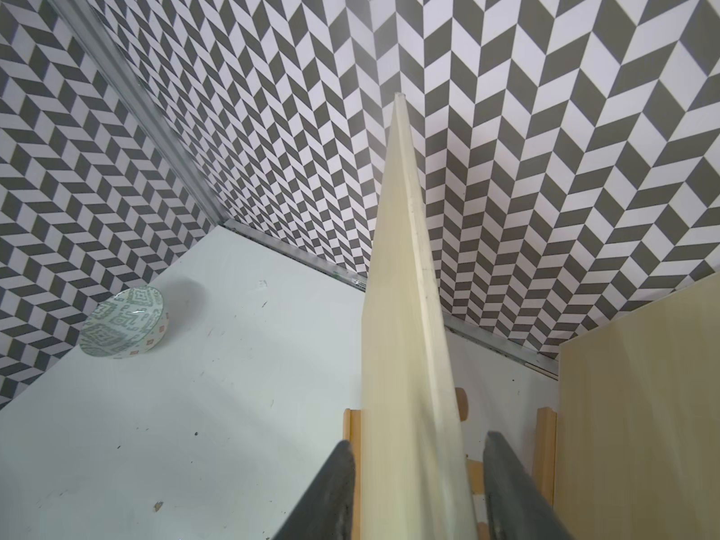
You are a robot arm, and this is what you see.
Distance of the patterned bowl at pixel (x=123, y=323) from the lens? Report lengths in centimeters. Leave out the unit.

54.4

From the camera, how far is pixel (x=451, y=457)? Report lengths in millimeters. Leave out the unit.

70

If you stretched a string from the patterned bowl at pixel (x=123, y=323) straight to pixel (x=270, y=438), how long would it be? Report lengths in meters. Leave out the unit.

0.322

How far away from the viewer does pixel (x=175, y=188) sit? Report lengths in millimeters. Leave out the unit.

655

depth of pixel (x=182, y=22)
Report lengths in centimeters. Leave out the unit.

37.7

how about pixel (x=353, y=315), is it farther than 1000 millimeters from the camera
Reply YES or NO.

NO.

